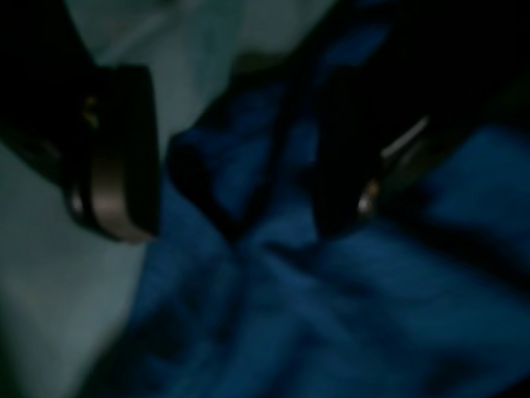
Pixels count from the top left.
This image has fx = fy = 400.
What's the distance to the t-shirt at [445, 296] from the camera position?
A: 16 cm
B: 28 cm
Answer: A
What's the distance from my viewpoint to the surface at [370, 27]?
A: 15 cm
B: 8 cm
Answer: A
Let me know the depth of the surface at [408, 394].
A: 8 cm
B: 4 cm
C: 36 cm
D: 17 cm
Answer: D
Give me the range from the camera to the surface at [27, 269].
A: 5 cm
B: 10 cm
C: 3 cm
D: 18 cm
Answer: D
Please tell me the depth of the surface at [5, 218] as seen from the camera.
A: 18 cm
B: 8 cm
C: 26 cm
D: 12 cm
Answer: A
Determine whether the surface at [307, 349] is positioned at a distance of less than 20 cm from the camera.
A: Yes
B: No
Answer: A
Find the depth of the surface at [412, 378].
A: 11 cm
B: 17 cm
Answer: B
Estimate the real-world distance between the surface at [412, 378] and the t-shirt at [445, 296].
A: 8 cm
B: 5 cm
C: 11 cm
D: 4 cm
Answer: D
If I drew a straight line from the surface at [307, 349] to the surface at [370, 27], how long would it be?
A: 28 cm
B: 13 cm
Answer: B
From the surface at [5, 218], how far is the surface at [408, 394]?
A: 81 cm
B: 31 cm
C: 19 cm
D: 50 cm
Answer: C
